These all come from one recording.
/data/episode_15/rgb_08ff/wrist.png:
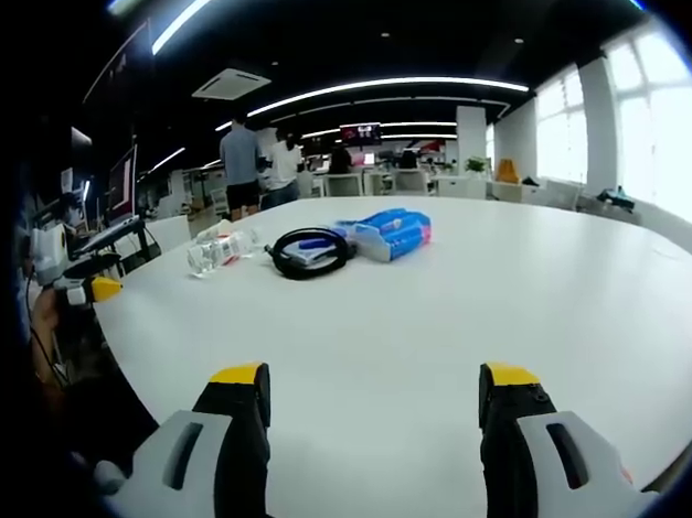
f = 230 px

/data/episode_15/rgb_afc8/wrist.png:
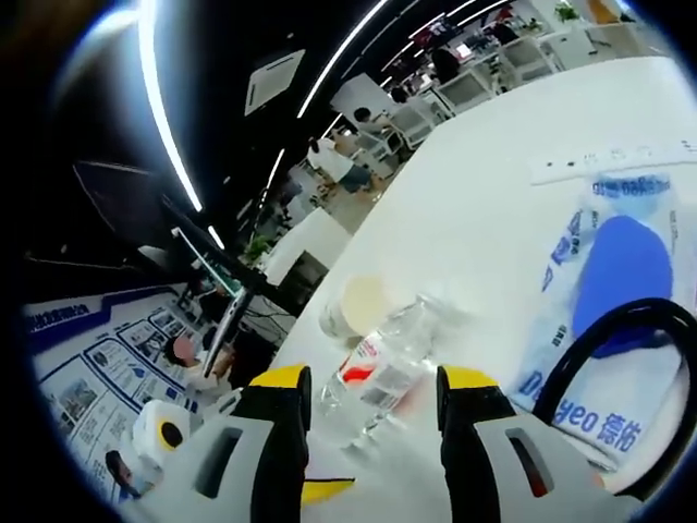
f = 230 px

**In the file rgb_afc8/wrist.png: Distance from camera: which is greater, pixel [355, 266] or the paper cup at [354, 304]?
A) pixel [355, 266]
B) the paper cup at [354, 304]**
A

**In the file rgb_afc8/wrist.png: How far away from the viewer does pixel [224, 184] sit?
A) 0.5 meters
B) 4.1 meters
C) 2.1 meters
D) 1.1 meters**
B

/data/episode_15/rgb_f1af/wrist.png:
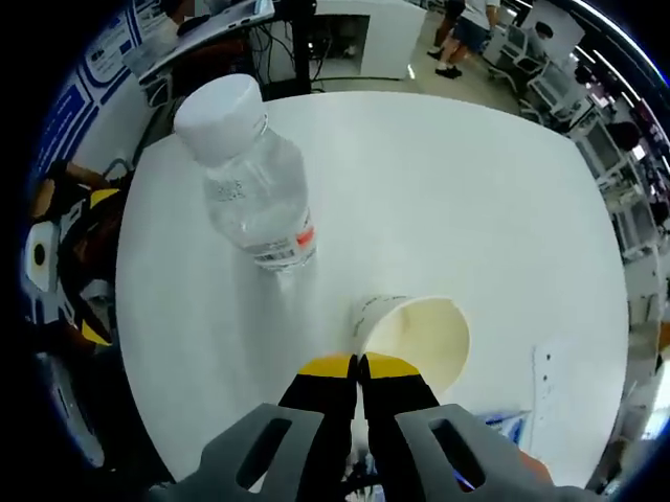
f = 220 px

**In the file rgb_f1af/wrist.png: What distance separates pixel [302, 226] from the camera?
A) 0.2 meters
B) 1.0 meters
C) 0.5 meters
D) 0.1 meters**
D

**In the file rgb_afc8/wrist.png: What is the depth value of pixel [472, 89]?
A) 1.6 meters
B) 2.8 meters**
A

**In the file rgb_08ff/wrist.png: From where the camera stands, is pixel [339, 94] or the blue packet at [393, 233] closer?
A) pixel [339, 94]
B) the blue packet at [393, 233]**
B

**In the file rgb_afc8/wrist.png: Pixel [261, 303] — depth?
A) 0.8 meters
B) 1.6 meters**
B

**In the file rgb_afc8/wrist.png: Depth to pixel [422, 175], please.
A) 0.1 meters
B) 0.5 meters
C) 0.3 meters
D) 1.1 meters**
B

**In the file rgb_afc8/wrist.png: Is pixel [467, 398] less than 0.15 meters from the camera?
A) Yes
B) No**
A

